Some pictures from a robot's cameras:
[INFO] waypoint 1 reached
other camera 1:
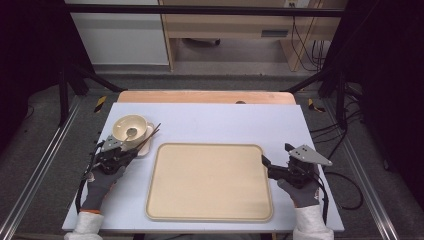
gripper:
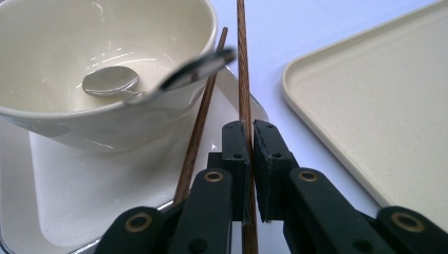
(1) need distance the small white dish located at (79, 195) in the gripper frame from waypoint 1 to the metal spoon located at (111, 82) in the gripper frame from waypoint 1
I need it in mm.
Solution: ~76 mm
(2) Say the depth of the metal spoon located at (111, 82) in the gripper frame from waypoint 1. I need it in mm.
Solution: The camera is 159 mm from the metal spoon located at (111, 82) in the gripper frame from waypoint 1.
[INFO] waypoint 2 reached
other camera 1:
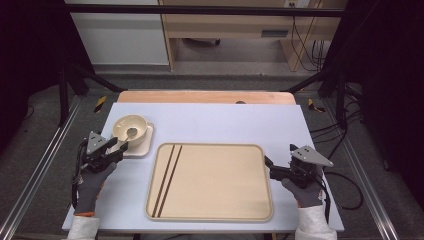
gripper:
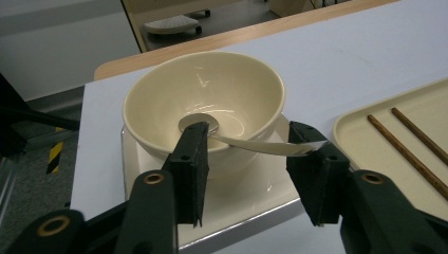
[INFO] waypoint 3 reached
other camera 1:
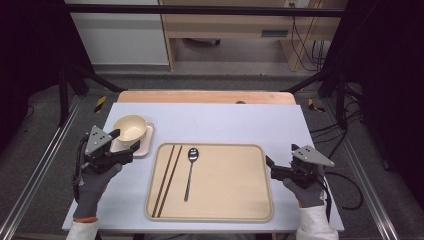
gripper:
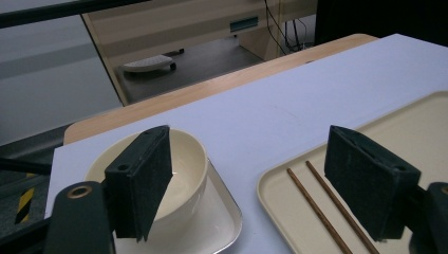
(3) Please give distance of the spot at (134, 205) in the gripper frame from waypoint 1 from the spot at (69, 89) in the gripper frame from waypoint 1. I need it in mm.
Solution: Approximately 93 mm.
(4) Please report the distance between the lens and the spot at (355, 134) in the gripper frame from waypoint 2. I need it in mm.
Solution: That's 211 mm.
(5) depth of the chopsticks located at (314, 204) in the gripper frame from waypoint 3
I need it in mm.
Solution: Its depth is about 243 mm.
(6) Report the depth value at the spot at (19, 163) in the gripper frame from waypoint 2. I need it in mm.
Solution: About 1057 mm.
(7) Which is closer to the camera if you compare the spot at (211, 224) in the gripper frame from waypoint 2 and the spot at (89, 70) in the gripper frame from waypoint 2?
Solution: I'd say the spot at (211, 224) in the gripper frame from waypoint 2.
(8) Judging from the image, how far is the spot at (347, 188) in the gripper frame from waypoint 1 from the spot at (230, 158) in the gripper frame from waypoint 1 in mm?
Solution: Looks like 99 mm.
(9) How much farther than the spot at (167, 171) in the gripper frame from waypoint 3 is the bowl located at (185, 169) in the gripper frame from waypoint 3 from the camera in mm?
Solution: 181 mm behind.
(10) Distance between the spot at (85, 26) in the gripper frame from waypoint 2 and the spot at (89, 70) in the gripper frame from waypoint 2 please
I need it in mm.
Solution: Somewhere around 238 mm.
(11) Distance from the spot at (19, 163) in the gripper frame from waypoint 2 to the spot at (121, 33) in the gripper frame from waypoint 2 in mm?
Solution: I get 790 mm.
